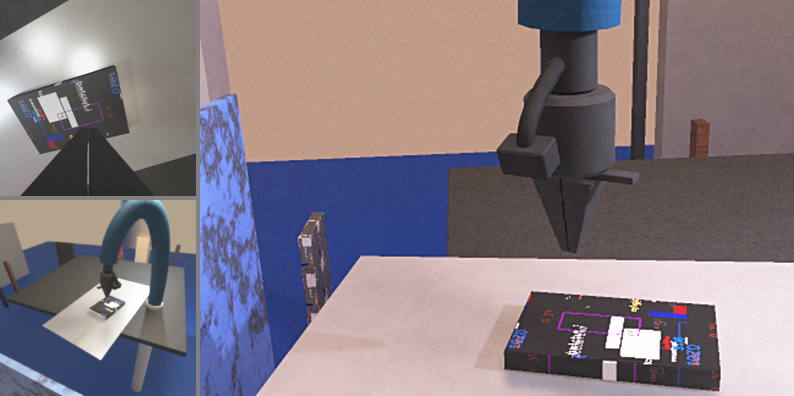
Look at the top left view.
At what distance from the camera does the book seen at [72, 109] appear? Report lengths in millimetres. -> 189 mm.
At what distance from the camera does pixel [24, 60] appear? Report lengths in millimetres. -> 171 mm.
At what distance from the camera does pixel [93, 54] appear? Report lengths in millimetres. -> 177 mm.
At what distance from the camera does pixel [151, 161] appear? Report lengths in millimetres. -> 275 mm.
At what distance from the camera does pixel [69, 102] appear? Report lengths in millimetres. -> 185 mm.
